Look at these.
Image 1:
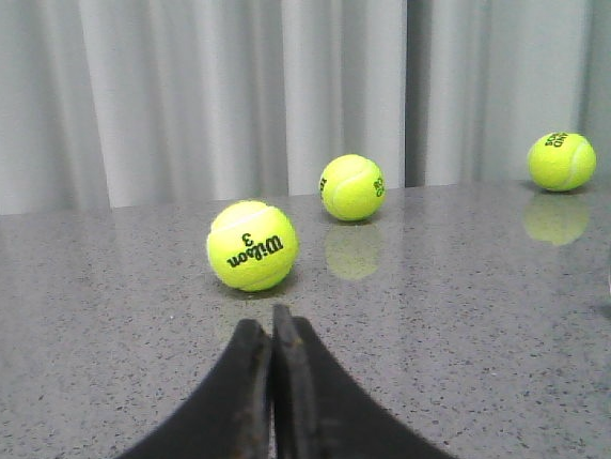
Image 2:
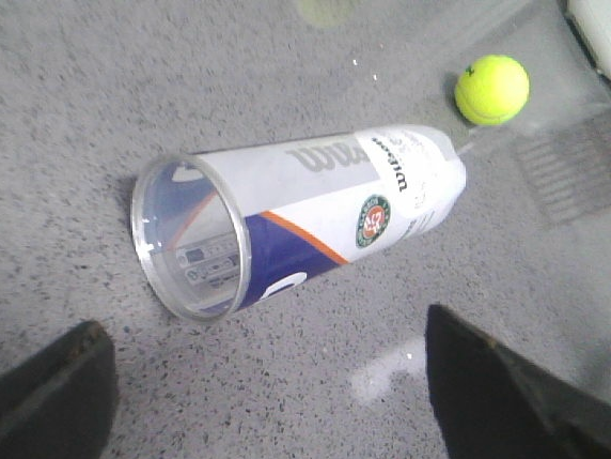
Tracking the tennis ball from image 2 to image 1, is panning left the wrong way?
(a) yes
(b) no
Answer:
b
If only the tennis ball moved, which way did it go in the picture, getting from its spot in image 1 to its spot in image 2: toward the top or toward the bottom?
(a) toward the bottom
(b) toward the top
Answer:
b
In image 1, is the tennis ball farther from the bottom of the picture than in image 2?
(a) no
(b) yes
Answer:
a
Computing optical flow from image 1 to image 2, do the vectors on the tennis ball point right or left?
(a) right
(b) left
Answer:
a
